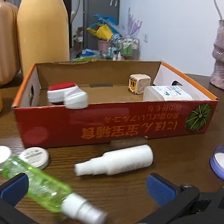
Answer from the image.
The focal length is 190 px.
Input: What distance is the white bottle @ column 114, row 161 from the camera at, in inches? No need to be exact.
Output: 9 inches
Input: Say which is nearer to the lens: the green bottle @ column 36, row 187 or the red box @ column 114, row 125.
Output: The green bottle
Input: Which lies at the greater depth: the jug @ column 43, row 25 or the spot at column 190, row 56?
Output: The spot at column 190, row 56
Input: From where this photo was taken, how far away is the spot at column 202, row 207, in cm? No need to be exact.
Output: 8 centimetres
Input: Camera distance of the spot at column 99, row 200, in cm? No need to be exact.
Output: 19 centimetres
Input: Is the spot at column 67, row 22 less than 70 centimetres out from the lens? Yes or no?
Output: Yes
